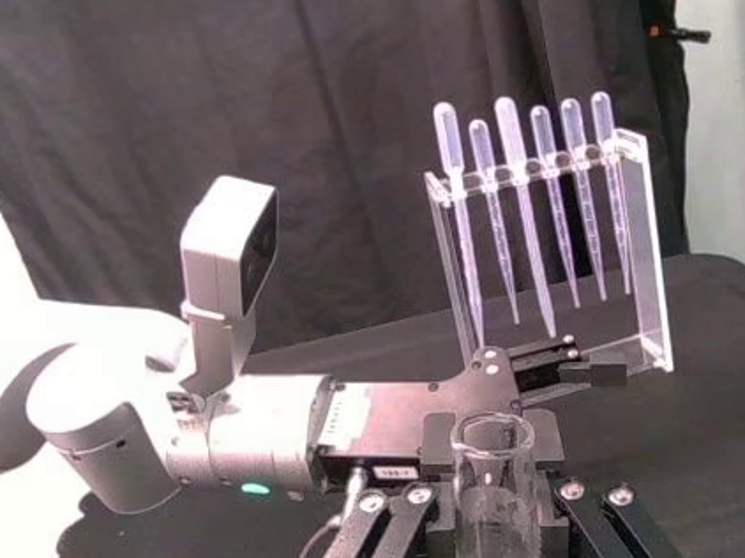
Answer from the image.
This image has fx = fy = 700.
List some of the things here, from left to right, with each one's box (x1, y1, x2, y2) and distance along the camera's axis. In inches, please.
1. clear acrylic rack: [424, 129, 674, 374], 24.3 in
2. plastic transfer pipette: [434, 102, 484, 346], 18.7 in
3. plastic transfer pipette: [470, 118, 519, 325], 19.3 in
4. plastic transfer pipette: [494, 97, 556, 337], 19.4 in
5. plastic transfer pipette: [530, 106, 581, 307], 19.6 in
6. plastic transfer pipette: [561, 99, 607, 300], 19.8 in
7. plastic transfer pipette: [591, 92, 630, 295], 19.7 in

